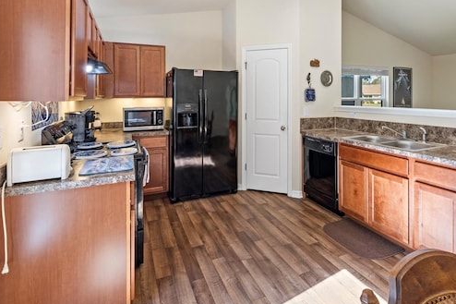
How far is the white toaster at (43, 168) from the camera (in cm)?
156.2
